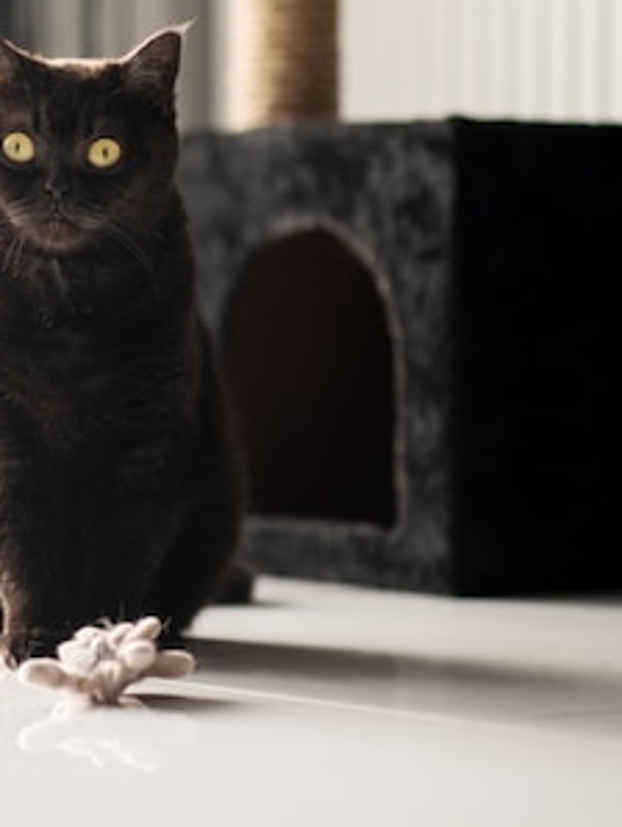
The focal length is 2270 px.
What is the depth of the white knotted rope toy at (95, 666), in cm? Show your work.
Edge pixels: (22, 681), (162, 623)
True span ≈ 10.0 cm
Apparent span = sqrt((162 - 22)^2 + (681 - 623)^2) = 152 px
Depth = focal length * true span / apparent span = 2270 * 10.0 / 152 = 149.3 cm
